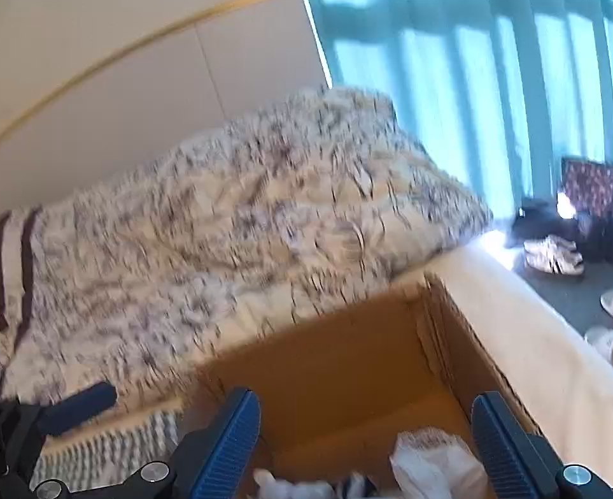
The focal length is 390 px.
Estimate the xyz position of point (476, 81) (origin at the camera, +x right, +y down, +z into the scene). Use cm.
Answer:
(58.6, -62.8, 124.1)

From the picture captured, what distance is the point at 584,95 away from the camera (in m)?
1.32

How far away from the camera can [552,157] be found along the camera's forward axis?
144.2 cm

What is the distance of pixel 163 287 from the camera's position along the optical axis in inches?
25.81

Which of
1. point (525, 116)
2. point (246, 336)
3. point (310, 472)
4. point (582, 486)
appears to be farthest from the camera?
point (525, 116)

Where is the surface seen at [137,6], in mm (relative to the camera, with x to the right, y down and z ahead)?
(-547, -752, 966)

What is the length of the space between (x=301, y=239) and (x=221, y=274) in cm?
14.7

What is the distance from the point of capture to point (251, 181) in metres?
0.69

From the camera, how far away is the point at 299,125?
0.72 metres

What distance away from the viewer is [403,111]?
1293mm

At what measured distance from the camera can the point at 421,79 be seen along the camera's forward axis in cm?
124.2

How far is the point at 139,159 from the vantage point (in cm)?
117.1

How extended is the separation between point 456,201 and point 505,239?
1.12 meters

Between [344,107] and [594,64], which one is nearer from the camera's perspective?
[344,107]

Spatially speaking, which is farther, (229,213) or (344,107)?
(344,107)

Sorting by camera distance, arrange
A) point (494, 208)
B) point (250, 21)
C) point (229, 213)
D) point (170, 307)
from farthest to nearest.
point (494, 208)
point (250, 21)
point (229, 213)
point (170, 307)

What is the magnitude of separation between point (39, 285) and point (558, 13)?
6.513 ft

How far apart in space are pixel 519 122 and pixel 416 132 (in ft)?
1.51

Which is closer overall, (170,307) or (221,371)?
(221,371)

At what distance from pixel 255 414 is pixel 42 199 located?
1.41 metres

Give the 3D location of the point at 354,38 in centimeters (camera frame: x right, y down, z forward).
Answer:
(13.2, -70.0, 116.4)

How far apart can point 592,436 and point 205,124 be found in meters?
1.21

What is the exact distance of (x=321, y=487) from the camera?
267 mm
